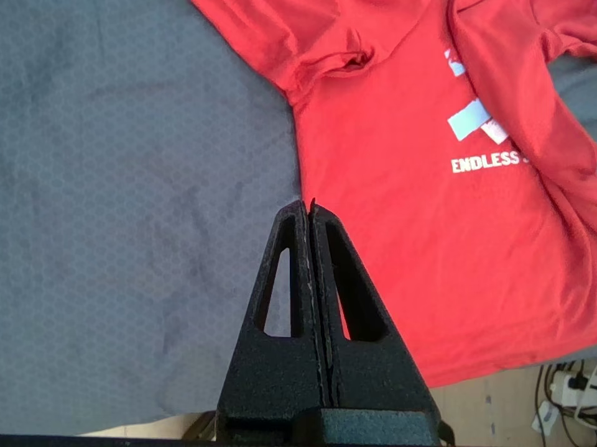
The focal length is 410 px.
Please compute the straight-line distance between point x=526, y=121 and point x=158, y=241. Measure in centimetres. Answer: 31.8 cm.
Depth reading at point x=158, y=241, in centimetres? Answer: 27.0 cm.
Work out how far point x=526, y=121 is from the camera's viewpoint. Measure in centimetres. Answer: 35.9 cm.
